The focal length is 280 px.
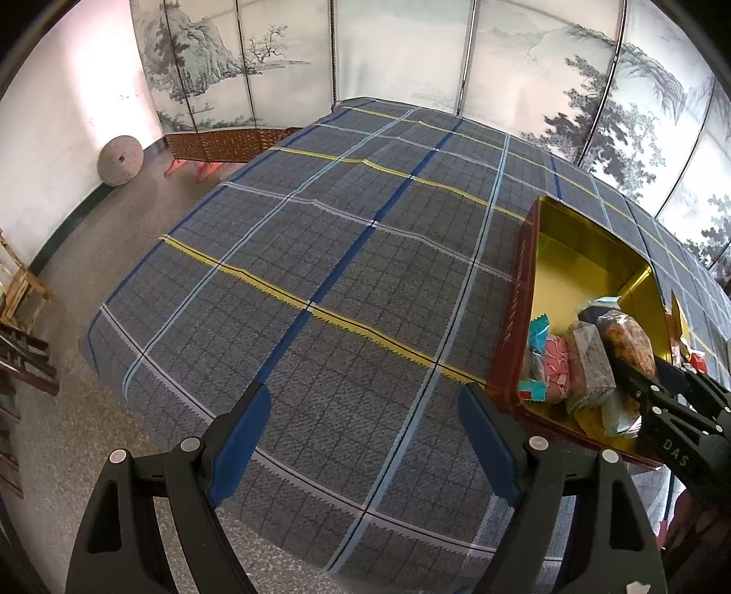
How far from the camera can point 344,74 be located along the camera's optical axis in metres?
0.804

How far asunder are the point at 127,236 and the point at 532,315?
1968mm

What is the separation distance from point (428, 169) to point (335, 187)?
13.0cm

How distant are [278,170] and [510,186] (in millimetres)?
312

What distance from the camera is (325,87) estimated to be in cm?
87.8

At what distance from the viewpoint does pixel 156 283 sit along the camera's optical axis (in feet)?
0.721

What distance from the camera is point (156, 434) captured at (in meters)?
0.147

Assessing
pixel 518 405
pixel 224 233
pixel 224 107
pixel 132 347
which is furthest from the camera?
pixel 224 107

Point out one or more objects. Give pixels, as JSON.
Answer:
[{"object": "stone disc", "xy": [120, 160]}]

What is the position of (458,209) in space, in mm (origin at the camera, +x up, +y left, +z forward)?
(110, -103, 282)

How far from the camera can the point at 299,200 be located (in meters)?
0.284

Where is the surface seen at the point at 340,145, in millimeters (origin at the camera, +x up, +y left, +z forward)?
(244, 35, 364)

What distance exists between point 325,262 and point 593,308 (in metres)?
0.234

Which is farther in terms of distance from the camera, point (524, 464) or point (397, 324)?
point (397, 324)

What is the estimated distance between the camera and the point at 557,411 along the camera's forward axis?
0.165m

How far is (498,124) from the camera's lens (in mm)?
777

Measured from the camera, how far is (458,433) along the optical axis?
0.161 meters

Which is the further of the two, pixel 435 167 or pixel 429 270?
pixel 435 167
